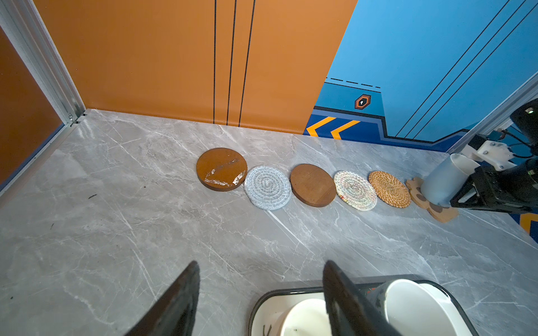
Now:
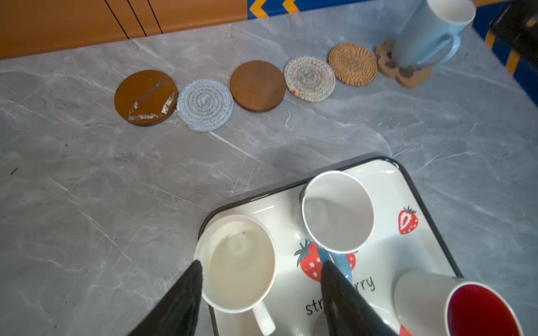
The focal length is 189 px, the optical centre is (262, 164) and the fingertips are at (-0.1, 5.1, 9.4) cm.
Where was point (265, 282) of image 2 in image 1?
out of view
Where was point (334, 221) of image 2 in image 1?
out of view
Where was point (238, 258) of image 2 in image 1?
out of view
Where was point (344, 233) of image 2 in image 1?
out of view
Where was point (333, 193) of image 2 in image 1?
[401, 308]
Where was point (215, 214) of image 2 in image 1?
[269, 298]
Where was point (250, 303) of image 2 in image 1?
out of view
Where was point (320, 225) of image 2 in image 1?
out of view
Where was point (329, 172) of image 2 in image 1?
[405, 281]
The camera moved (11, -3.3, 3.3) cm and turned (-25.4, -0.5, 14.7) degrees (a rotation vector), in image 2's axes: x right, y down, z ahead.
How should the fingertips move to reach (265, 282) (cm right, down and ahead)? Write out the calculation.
In image 1: out of view, so can't triangulate
Estimated depth ~ 18.9 cm
Right of the camera ~ 0.3 cm
Down from the camera ~ 11.1 cm
Offset = (right, down, depth) - fingertips = (0.3, 11.1, 18.9) - (-0.1, 5.1, 9.4) = (0.4, 6.0, 9.5) cm
Would closing now pinch that exact spot? no
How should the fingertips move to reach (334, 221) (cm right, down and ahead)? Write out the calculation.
In image 1: out of view, so can't triangulate
Estimated depth ~ 27.3 cm
Right of the camera ~ 10.5 cm
Down from the camera ~ 7.6 cm
Offset = (right, down, depth) - fingertips = (10.5, 7.6, 27.3) - (-0.1, 5.1, 9.4) = (10.6, 2.5, 17.9) cm
Would closing now pinch that exact spot? no
